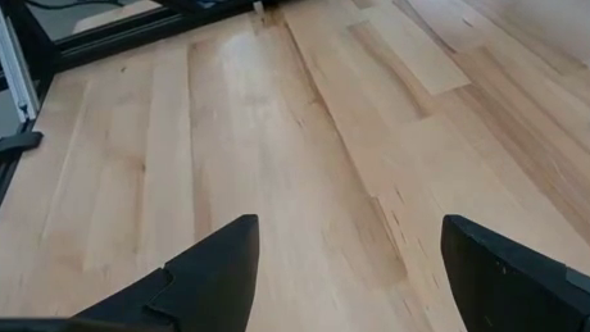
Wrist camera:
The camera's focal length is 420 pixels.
The range from the camera to the spot at pixel (103, 208) is 382 mm.
In this image, the depth of the spot at pixel (149, 174) is roughly 399 mm.
The camera depth at the spot at pixel (228, 253) is 81 mm.
As the crow flies, the spot at pixel (103, 208) to the spot at pixel (308, 83) is 231 mm.
Seen from the camera, the spot at pixel (17, 299) lies at a depth of 332 mm.
The spot at pixel (308, 83) has a depth from the camera of 440 mm.
Between the spot at pixel (352, 21) and the spot at pixel (541, 192), the lens is nearest to the spot at pixel (541, 192).
